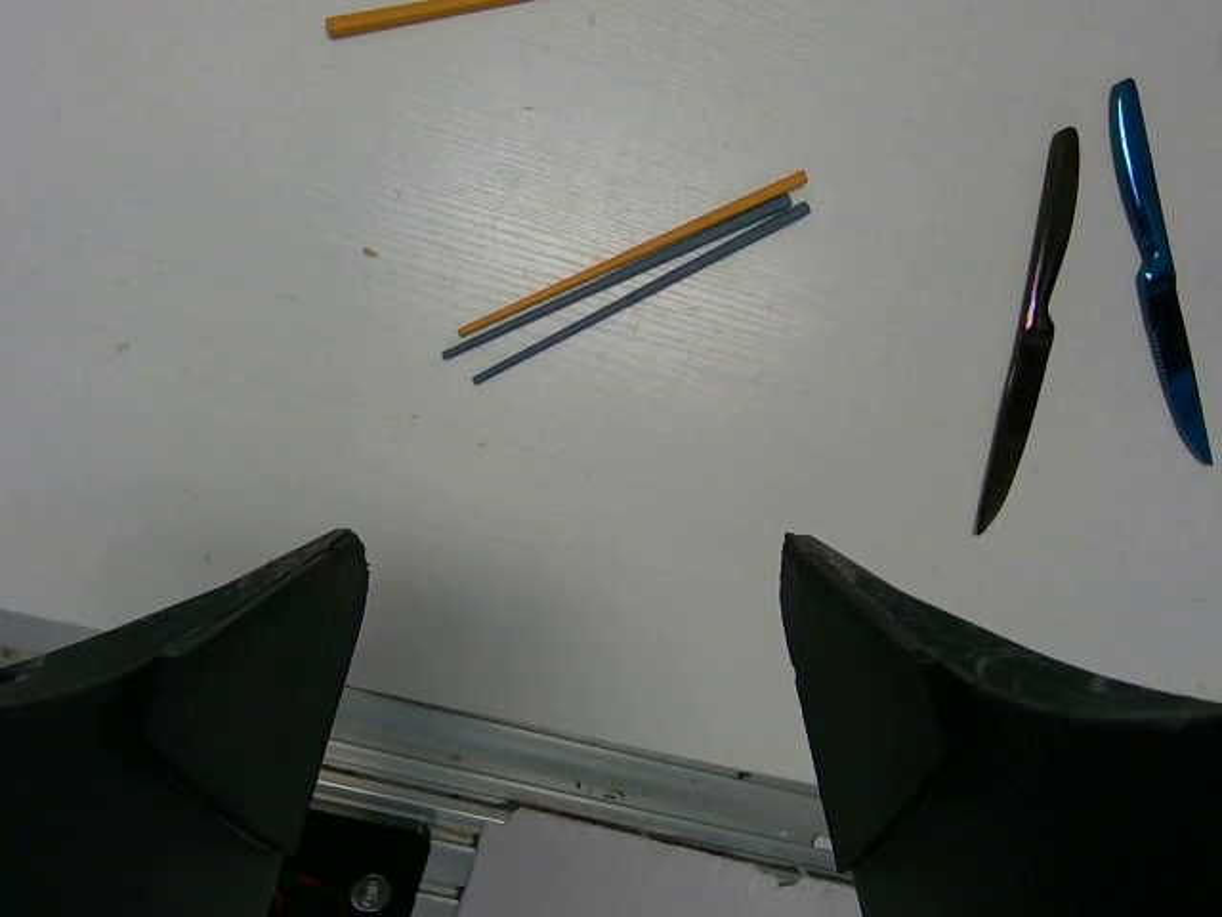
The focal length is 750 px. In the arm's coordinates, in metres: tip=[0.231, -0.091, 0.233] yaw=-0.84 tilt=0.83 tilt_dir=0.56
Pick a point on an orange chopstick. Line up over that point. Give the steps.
Orange chopstick: at (795, 180)
Where the gripper would land: (509, 467)
Offset right in the image ≈ 0.143 m
Offset up in the image ≈ 0.142 m
Image right, in the arm's axes = (cos(yaw), sin(yaw)) = (cos(-0.84), sin(-0.84)) = (0.667, -0.745)
Image up, in the arm's axes = (-sin(yaw), cos(yaw)) = (0.745, 0.667)
Move = offset right × image right + offset up × image up = 0.143 × (0.667, -0.745) + 0.142 × (0.745, 0.667) = (0.201, -0.012) m
New position = tip + move = (0.231, -0.091) + (0.201, -0.012) = (0.432, -0.103) m
Distance to move = √(0.201² + (-0.012)²) = 0.201 m
Lined up to begin with (within 0.02 m)? 0.201 ≥ 0.02, so no
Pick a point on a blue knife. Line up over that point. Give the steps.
Blue knife: at (1131, 144)
Where the gripper would land: (509, 467)
Offset right in the image ≈ 0.327 m
Offset up in the image ≈ 0.167 m
Image right, in the arm's axes = (cos(yaw), sin(yaw)) = (cos(-0.84), sin(-0.84)) = (0.667, -0.745)
Image up, in the arm's axes = (-sin(yaw), cos(yaw)) = (0.745, 0.667)
Move = offset right × image right + offset up × image up = 0.327 × (0.667, -0.745) + 0.167 × (0.745, 0.667) = (0.343, -0.132) m
New position = tip + move = (0.231, -0.091) + (0.343, -0.132) = (0.574, -0.223) m
Distance to move = √(0.343² + (-0.132)²) = 0.368 m
Lined up to begin with (within 0.02 m)? 0.368 ≥ 0.02, so no
